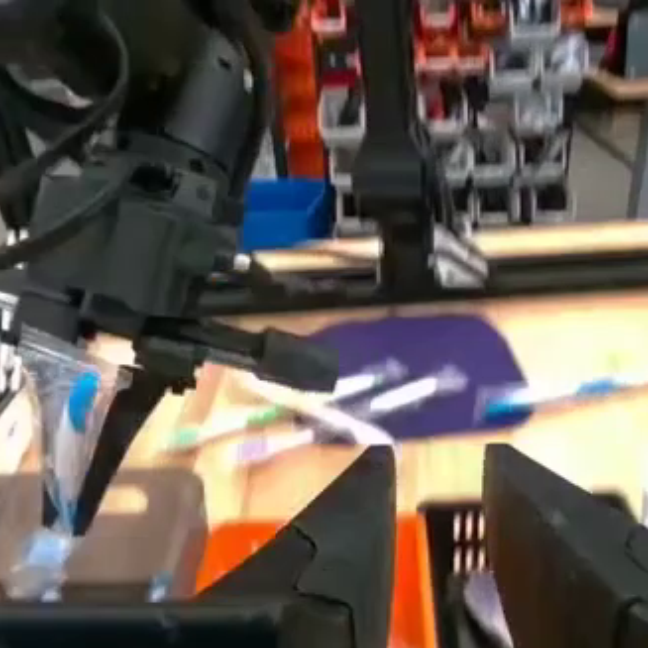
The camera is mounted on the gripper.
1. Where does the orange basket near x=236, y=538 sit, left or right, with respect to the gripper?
left
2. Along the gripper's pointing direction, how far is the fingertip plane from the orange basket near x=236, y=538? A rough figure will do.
0.19m
